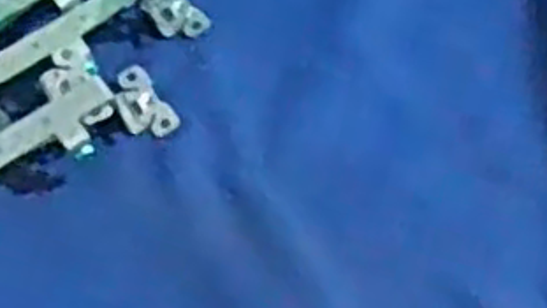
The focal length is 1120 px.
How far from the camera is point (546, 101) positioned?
42.3 cm

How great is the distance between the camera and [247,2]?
468 millimetres

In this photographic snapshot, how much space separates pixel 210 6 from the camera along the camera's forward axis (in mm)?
468

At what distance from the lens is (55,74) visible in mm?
427

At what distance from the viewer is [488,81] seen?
433mm

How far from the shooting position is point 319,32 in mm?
457

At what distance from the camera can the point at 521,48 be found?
436 millimetres

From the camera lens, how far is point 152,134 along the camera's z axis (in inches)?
17.42
